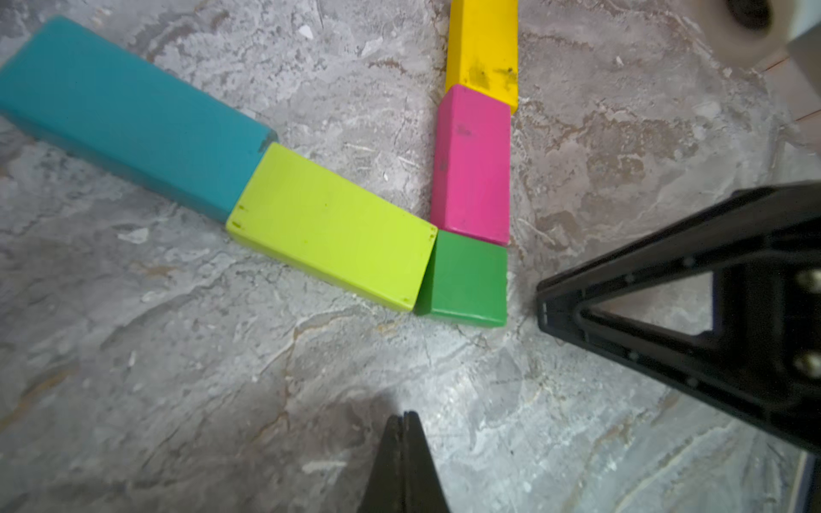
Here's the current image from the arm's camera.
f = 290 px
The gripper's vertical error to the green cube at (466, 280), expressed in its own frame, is 38 mm up.
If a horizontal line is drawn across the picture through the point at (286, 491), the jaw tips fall above it.
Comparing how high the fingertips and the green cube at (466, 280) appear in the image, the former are lower.
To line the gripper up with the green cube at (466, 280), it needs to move 22 mm right.
